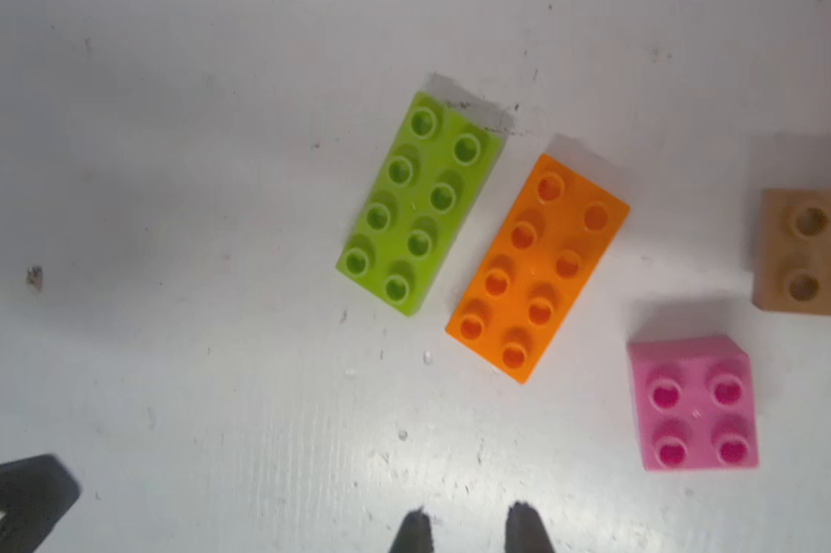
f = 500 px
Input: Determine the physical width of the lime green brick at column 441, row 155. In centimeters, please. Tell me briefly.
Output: The lime green brick at column 441, row 155: about 3.1 cm.
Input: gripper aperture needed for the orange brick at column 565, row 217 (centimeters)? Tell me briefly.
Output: About 3.0 cm across.
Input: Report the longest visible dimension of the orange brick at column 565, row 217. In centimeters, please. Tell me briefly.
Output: Somewhere around 6.2 cm.
